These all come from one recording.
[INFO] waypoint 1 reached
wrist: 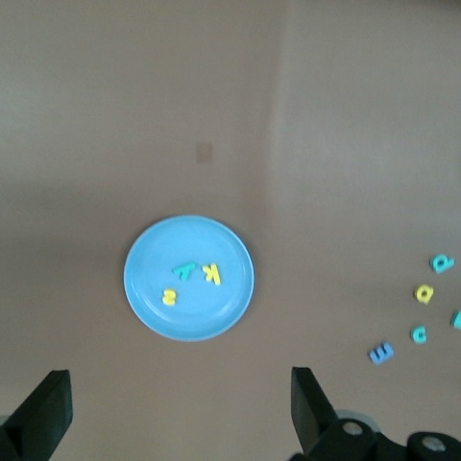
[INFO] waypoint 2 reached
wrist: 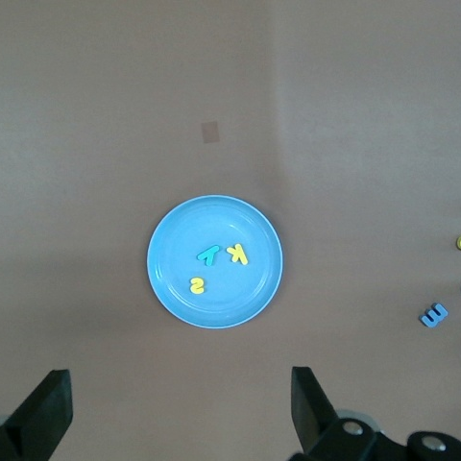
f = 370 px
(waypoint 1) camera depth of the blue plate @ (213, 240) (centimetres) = 57
